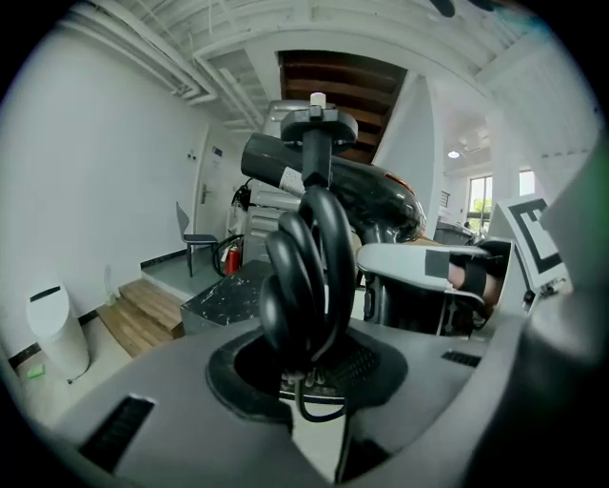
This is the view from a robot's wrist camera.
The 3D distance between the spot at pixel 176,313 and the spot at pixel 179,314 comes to thirty-eight millimetres.
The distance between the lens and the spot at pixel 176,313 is nine hundred seventy-six millimetres.
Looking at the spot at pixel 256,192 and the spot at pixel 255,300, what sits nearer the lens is the spot at pixel 255,300.
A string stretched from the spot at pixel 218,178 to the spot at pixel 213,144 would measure six hundred seventeen millimetres.
